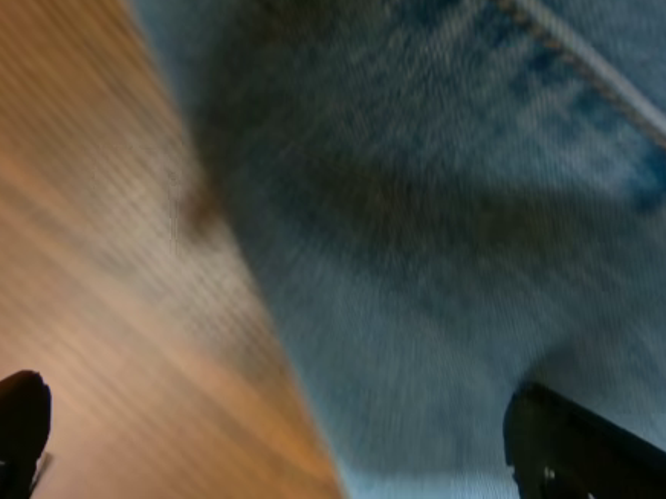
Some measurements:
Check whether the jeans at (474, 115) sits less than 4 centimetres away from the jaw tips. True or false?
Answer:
false
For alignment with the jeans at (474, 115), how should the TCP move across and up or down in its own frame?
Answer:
right by 3.8 centimetres, up by 5.0 centimetres
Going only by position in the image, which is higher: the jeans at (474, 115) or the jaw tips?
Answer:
the jeans at (474, 115)
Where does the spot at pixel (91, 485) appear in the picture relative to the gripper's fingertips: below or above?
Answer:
below
